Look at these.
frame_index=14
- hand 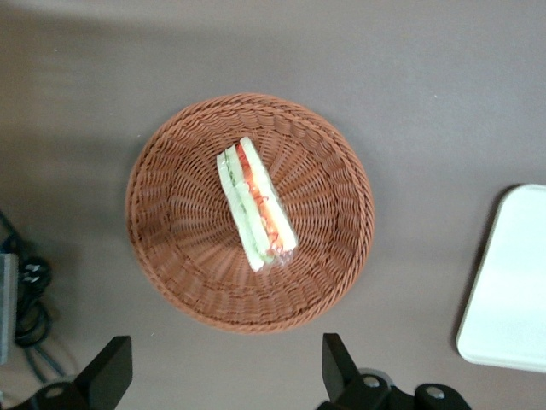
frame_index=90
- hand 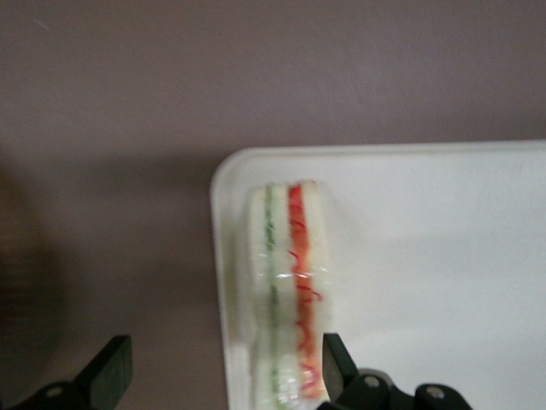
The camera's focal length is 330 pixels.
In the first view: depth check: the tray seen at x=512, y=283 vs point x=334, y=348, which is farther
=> the tray seen at x=512, y=283
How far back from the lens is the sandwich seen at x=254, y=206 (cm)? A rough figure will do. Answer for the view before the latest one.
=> 34 cm
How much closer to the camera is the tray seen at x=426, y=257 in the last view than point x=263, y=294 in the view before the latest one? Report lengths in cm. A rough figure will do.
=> 19 cm
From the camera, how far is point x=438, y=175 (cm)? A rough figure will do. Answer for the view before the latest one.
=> 43 cm
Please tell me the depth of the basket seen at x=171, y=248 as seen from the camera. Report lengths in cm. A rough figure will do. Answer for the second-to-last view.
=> 44 cm
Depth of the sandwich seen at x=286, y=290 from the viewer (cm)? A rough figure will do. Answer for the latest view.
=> 20 cm
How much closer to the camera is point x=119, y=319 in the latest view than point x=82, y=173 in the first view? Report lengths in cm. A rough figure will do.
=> 16 cm
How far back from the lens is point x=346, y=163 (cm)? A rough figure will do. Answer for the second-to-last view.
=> 36 cm
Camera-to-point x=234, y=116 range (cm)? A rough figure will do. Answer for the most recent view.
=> 24 cm
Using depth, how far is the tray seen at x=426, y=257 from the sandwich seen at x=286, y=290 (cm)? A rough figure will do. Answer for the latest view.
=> 13 cm
